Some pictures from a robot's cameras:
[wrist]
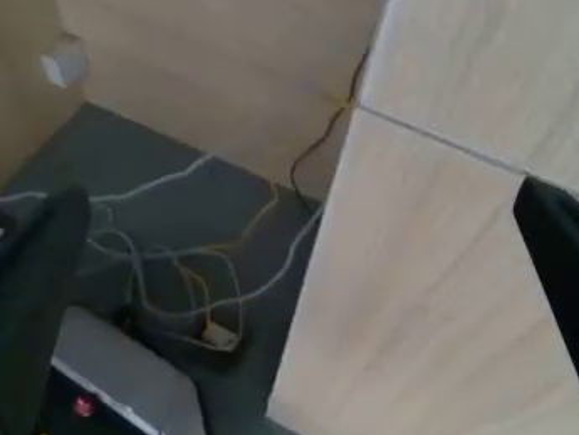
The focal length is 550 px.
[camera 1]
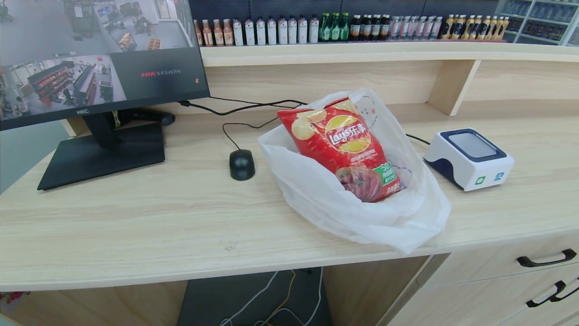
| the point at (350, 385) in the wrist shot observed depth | 670 mm. |
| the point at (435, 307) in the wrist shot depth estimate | 460 mm. |
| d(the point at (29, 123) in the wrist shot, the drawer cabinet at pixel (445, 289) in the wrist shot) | 1035 mm. |
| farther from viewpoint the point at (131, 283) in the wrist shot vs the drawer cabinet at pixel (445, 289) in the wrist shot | The point at (131, 283) in the wrist shot. |
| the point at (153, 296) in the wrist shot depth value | 1049 mm. |
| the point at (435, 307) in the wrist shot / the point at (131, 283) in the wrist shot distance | 737 mm. |
